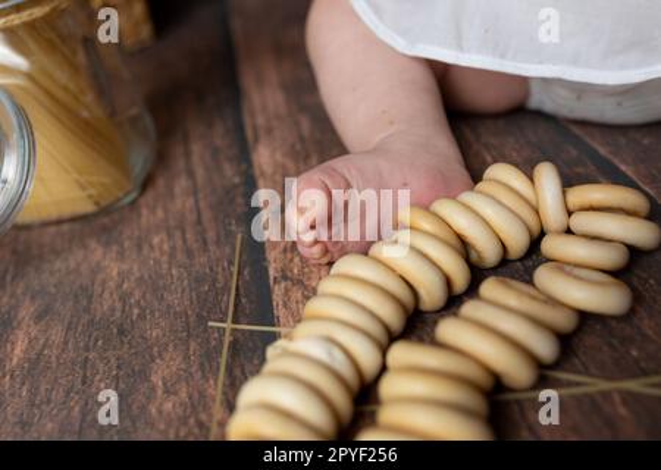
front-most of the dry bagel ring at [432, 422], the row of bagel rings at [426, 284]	the dry bagel ring
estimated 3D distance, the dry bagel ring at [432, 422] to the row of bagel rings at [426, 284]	7.6 centimetres
